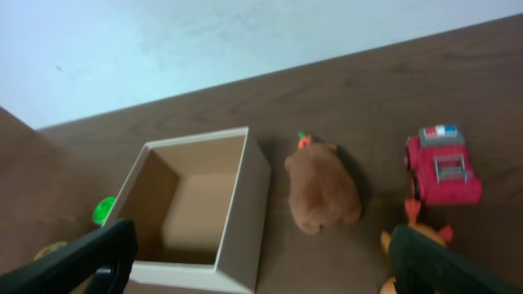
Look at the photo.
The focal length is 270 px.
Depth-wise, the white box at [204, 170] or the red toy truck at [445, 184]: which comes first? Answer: The red toy truck.
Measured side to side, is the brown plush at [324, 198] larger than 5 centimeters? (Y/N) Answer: Y.
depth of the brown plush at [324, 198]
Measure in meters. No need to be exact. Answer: Around 0.30 meters.
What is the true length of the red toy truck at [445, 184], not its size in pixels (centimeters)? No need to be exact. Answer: Around 9 centimeters.
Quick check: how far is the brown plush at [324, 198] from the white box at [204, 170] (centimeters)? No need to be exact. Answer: Around 23 centimeters.
